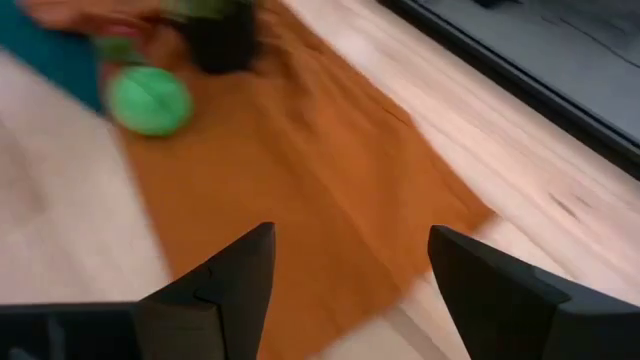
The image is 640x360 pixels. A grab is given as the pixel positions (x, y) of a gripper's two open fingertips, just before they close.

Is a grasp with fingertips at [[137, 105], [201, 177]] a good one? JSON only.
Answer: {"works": false, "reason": "finger_hits_object"}

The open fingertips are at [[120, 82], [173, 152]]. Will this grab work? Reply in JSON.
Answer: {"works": true}

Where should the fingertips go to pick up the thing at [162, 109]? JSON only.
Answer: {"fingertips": [[106, 133], [201, 97]]}

